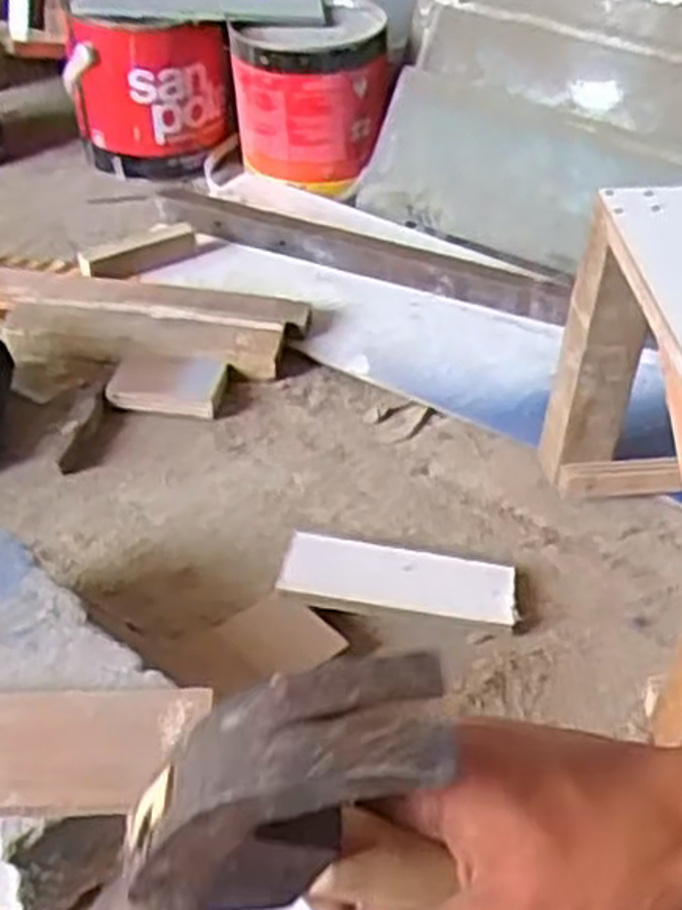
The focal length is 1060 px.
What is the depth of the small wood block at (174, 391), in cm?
81.2
